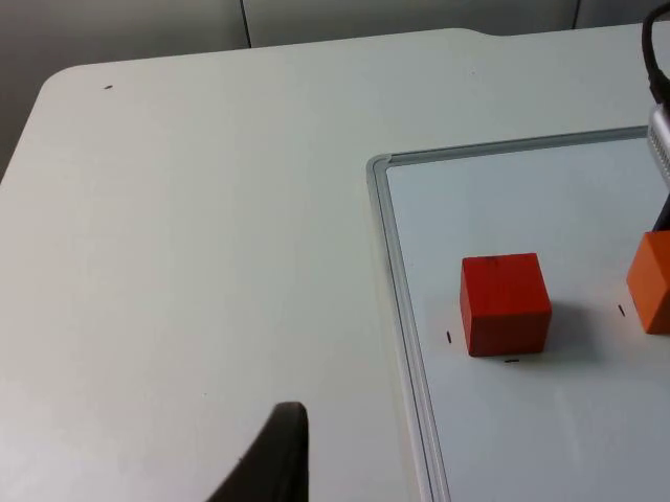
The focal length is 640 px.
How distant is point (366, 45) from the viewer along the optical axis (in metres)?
0.743

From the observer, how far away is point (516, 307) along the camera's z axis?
408 millimetres

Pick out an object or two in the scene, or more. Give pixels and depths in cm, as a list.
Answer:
- red cube [505,304]: 41.0 cm
- orange cube [651,282]: 43.2 cm

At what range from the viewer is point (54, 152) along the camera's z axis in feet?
2.137

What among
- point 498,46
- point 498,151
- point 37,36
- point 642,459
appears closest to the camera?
point 642,459

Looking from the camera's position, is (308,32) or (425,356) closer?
(425,356)

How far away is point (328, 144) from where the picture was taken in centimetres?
62.6

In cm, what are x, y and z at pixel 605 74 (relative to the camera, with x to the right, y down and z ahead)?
(27.5, -19.3, 66.6)

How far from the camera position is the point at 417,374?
0.445 metres

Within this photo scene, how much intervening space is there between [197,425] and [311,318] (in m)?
0.113

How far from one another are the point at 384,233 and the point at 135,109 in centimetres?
33.0

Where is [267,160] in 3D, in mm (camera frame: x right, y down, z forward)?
(-68, -98, 617)

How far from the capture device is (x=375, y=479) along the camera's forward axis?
40.1 cm

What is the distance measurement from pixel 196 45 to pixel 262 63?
4.81 inches

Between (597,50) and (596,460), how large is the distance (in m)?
0.478

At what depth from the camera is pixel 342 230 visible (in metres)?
0.545

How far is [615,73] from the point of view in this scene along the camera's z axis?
2.184ft

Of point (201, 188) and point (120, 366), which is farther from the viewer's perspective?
point (201, 188)
